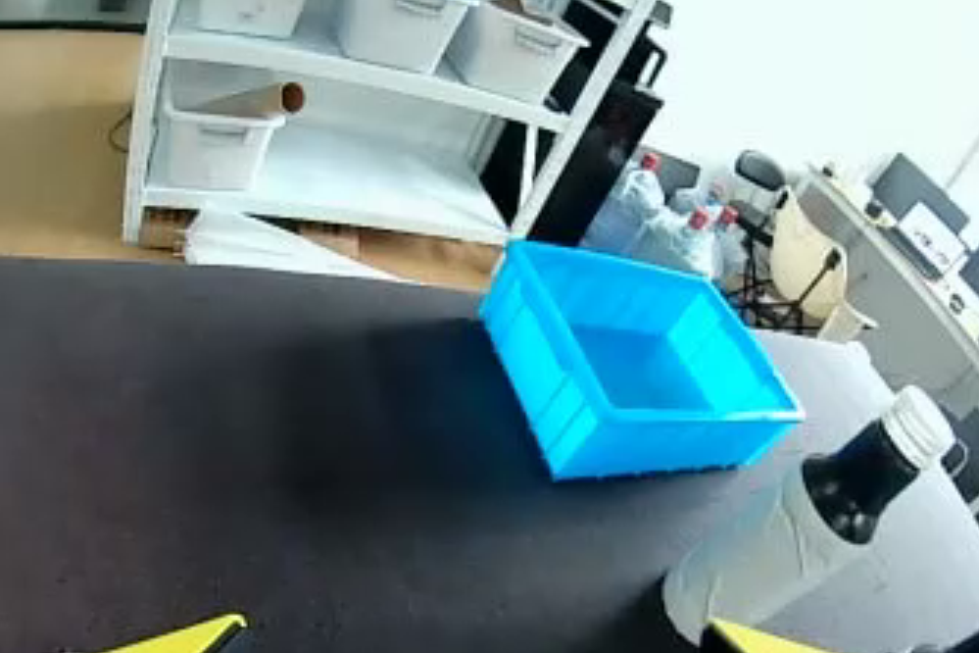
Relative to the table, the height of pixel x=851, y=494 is 14.1 cm.
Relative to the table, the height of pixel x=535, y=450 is 0.0 cm.
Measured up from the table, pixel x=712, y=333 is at 4.8 cm.
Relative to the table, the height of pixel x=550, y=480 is 0.0 cm.
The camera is 27.4 cm above the table.
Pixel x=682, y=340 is 1.9 cm above the table.
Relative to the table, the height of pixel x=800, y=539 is 10.6 cm.
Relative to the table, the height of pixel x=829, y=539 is 11.9 cm.
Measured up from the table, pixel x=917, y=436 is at 18.8 cm.
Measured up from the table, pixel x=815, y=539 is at 11.3 cm.
